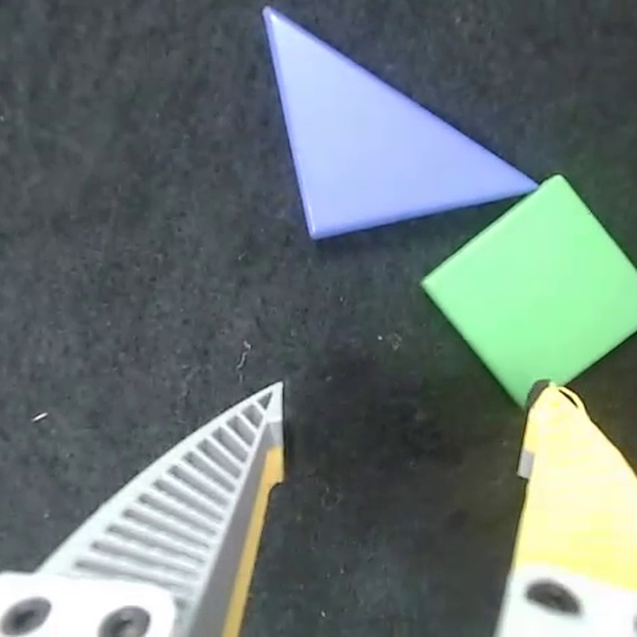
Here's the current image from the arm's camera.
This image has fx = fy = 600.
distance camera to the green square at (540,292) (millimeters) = 129
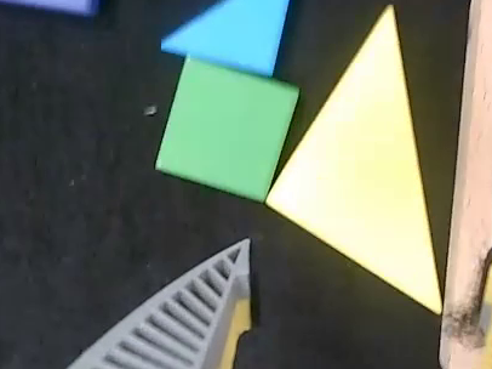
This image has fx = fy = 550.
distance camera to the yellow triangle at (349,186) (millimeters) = 164
